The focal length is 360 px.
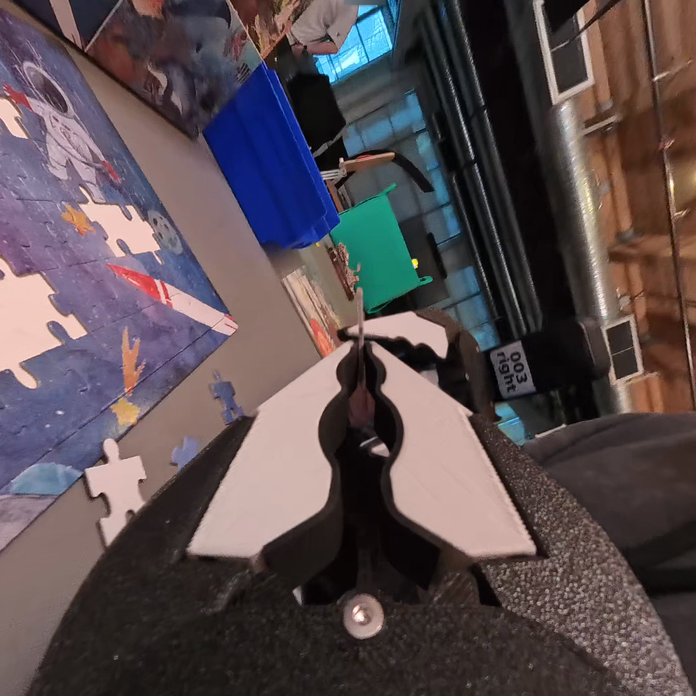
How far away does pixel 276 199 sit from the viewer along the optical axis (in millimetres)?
492

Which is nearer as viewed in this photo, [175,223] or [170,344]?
[170,344]

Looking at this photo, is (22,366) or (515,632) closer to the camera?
(515,632)

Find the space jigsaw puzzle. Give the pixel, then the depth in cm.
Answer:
(27,227), 17.7 cm

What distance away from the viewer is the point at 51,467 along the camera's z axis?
0.136 m

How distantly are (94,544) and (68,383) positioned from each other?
2.61 inches

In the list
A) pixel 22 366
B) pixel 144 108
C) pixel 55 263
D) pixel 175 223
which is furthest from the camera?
pixel 144 108

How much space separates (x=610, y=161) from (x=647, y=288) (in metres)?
1.331

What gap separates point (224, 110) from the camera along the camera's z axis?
0.472 meters

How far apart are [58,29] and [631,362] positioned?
471.5 cm

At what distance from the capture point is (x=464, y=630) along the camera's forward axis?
46 mm

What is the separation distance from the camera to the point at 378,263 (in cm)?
149.0

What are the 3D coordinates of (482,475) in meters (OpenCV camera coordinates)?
(0.029, 0.028, 0.074)

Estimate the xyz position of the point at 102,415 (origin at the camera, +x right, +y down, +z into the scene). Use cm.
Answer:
(-10.8, 3.1, 16.6)

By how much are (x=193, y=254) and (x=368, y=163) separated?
1.485 metres

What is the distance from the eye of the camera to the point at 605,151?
11.968ft

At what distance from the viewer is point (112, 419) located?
17.0 centimetres

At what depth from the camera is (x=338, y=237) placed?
149.1 cm
